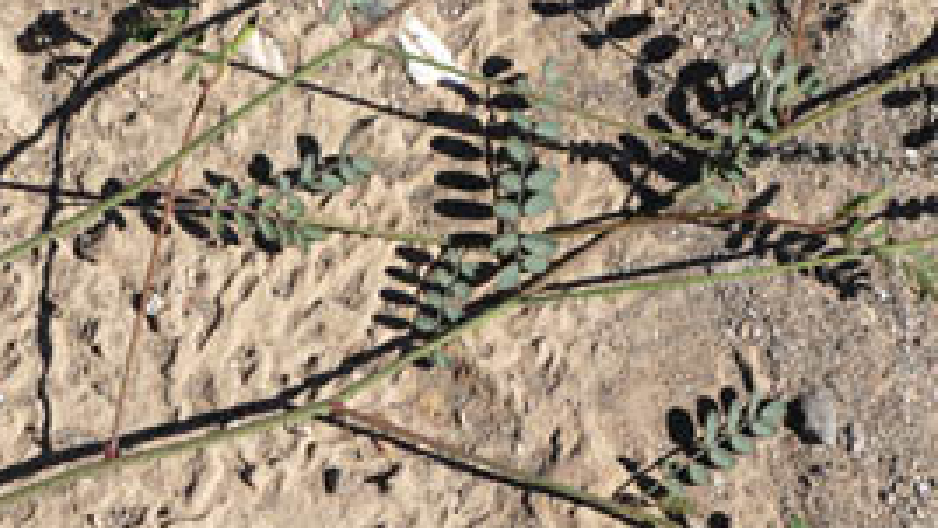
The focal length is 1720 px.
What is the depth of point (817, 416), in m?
2.795
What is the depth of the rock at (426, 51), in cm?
284.8
